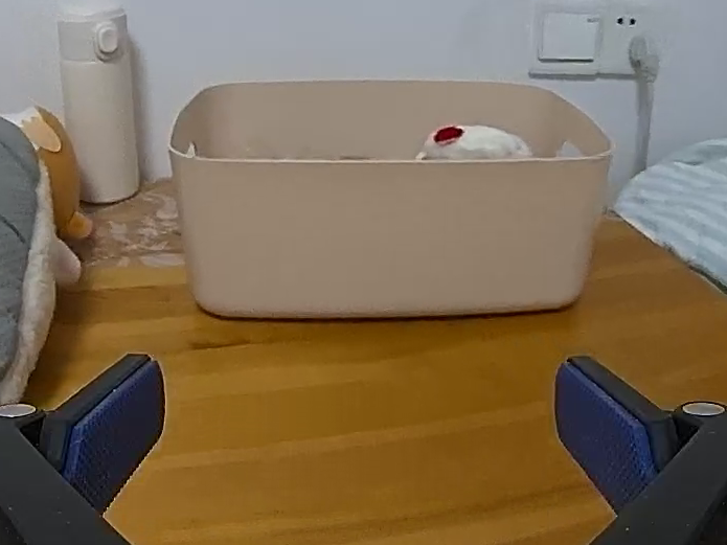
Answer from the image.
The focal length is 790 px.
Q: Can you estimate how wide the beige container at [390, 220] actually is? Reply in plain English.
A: About 0.277 meters.
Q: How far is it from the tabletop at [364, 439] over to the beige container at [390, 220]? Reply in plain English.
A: The distance is about 0.138 meters.
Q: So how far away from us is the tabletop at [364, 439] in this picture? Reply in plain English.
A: The depth is 0.405 meters.
